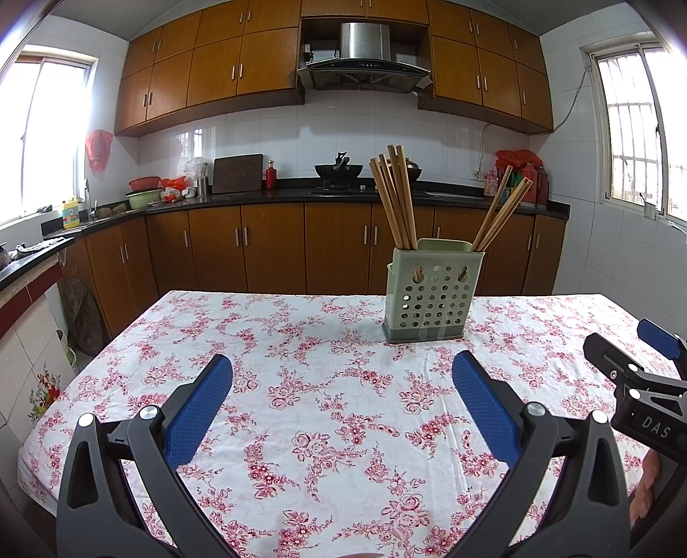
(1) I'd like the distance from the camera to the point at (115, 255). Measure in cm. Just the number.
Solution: 109.0
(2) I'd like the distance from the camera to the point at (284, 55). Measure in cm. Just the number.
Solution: 119.5
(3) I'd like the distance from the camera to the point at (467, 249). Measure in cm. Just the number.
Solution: 34.5
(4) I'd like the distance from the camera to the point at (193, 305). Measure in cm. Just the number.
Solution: 44.4
